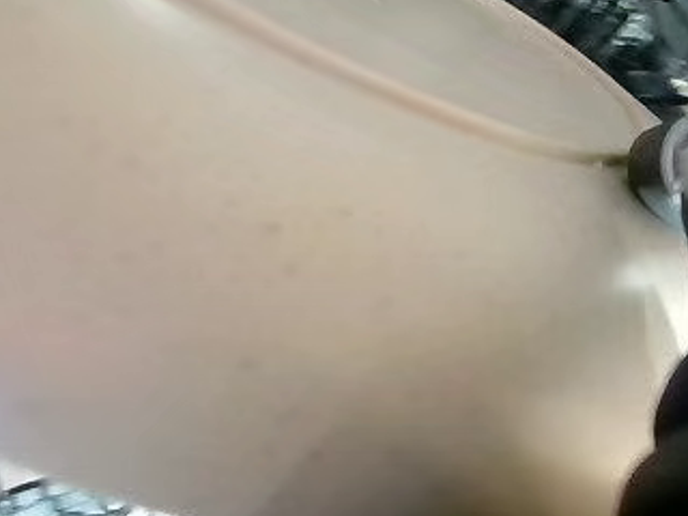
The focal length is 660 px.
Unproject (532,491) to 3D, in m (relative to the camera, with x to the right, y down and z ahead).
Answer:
(0.022, 0.027, 0.075)

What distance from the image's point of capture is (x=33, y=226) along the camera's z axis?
67 mm

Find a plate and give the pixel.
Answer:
(196, 168)

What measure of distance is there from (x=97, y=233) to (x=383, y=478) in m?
0.038

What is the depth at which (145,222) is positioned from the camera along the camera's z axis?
0.068 m

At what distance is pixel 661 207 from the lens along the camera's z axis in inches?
3.66

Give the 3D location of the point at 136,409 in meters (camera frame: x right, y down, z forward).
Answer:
(-0.019, 0.014, 0.067)

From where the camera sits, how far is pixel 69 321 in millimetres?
66

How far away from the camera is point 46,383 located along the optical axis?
6.7 cm

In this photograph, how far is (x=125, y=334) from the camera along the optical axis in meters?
0.067

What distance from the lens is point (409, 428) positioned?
72mm

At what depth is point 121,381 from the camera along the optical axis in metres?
0.067

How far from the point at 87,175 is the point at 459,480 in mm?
50
